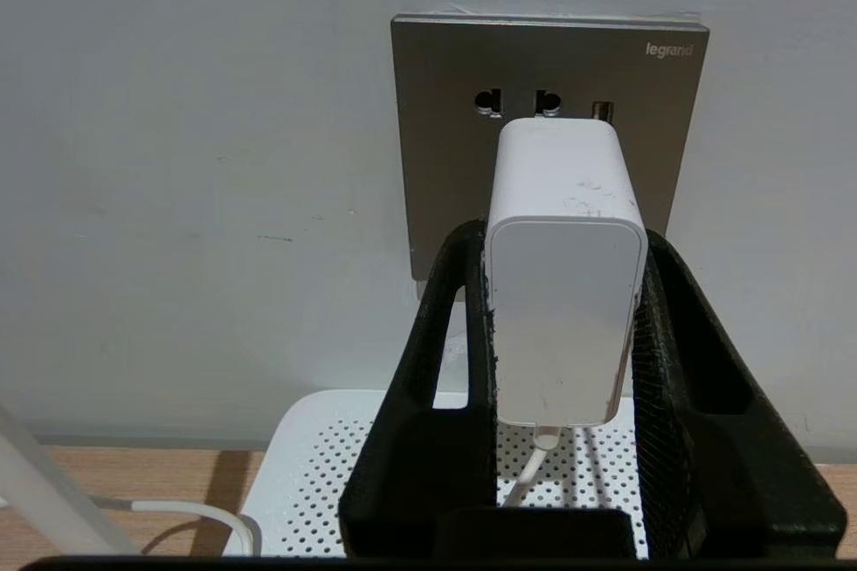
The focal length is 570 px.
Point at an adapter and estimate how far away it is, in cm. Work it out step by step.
Pixel: (563, 292)
Edge pixels: (485, 269), (641, 276)
Apparent size = √((641 − 485)² + (276 − 269)²) = 156 px
Physical size ≈ 2.9 cm
Distance from the camera = focal length × physical size / apparent size = 570 × 2.9 / 156 = 10.6 cm
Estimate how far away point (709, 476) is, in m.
0.071
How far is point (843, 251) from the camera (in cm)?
19.9
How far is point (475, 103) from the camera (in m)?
0.161
